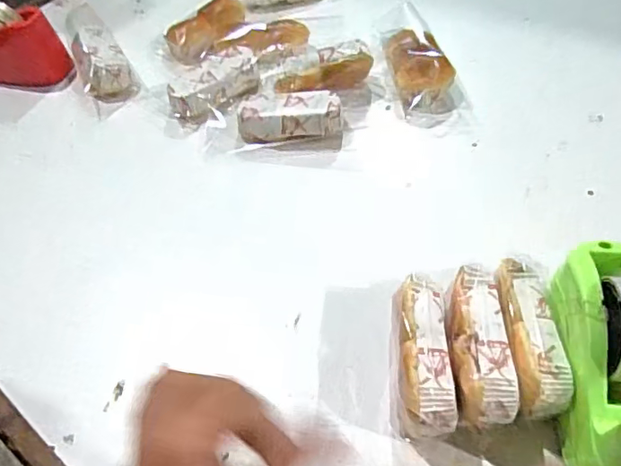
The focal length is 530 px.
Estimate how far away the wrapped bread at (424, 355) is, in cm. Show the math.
Endpoints: (411, 274), (429, 437)
True span: about 14.6 cm
Span in the image = sqrt((429 - 411)^2 + (437 - 274)^2) = 164 px
Depth = focal length * true span / span in the image = 530 * 14.6 / 164 = 47.2 cm
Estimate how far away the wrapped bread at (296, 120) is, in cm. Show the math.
Endpoints: (237, 122), (341, 109)
True span: about 14.0 cm
Span in the image = sqrt((341 - 237)^2 + (122 - 109)^2) = 105 px
Depth = focal length * true span / span in the image = 530 * 14.0 / 105 = 70.7 cm
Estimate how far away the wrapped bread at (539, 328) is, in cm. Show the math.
Endpoints: (518, 258), (549, 418)
True span: about 14.7 cm
Span in the image = sqrt((549 - 518)^2 + (418 - 258)^2) = 163 px
Depth = focal length * true span / span in the image = 530 * 14.7 / 163 = 47.8 cm
